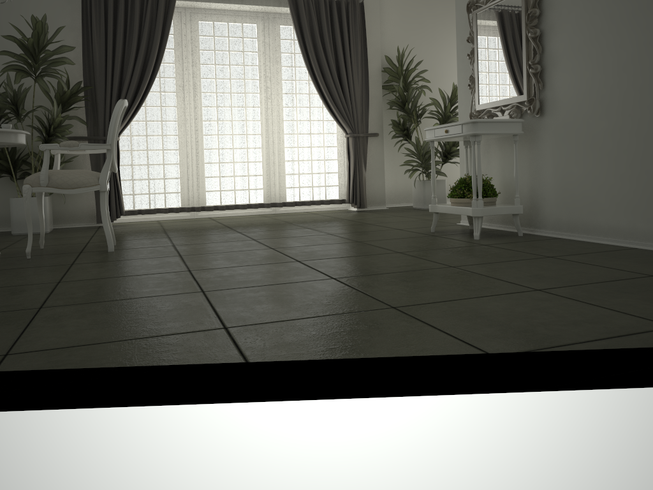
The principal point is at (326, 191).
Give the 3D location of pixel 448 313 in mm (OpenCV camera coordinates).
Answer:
(404, 402, 1861)

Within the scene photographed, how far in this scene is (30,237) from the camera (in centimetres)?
362

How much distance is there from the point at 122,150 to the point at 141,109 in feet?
1.66

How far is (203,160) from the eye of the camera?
6.50 m

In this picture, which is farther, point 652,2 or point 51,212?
point 51,212

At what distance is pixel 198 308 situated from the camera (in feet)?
6.77

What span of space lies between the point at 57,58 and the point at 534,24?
4.31m

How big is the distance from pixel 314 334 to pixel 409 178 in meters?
6.18

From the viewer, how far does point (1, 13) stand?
5820mm

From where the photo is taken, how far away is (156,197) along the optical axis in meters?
6.32

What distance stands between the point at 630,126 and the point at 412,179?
458cm

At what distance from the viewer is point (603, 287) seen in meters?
2.17

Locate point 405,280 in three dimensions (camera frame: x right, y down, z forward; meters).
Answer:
(0.34, 0.39, 2.45)

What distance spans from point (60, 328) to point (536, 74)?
331 cm

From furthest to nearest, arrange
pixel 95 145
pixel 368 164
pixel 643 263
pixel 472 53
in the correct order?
pixel 368 164
pixel 472 53
pixel 95 145
pixel 643 263

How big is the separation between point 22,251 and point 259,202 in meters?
3.05

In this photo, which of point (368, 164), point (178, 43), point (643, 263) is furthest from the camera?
point (368, 164)

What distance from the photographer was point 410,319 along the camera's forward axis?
1.81 meters

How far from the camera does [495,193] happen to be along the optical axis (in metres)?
4.03

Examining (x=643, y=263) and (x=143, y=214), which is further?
(x=143, y=214)

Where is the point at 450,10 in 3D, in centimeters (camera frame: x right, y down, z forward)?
(173, -253, 788)

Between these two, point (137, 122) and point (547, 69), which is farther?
point (137, 122)

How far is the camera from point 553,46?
12.2ft
